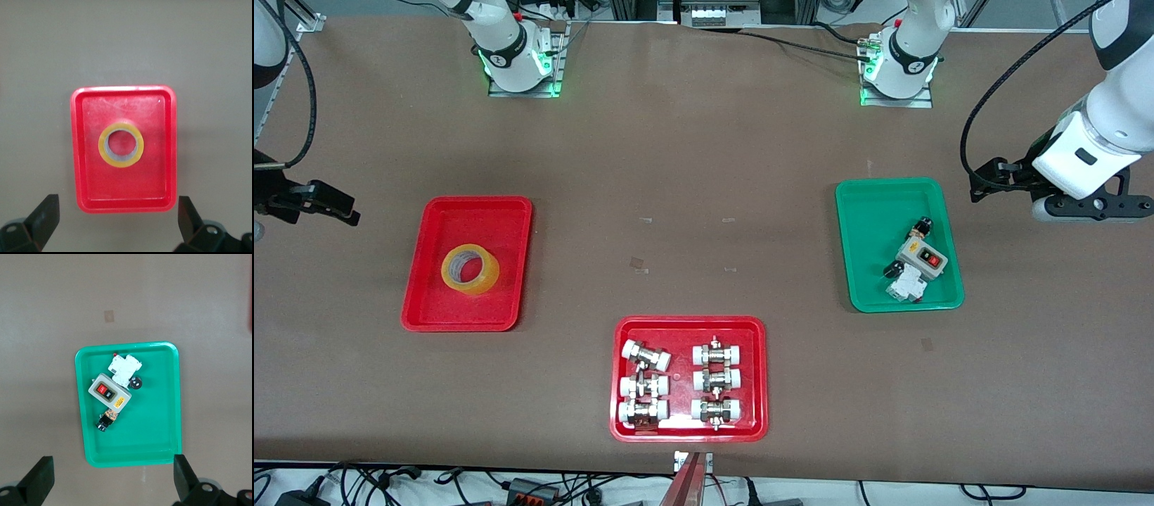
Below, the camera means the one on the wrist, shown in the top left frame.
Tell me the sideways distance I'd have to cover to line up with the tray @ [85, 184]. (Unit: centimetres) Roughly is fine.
12 cm to the left, approximately.

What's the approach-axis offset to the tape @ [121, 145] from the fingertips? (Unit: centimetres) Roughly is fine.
Close to 38 cm.

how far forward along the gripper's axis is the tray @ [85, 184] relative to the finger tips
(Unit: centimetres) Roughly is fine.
37 cm from the fingertips.

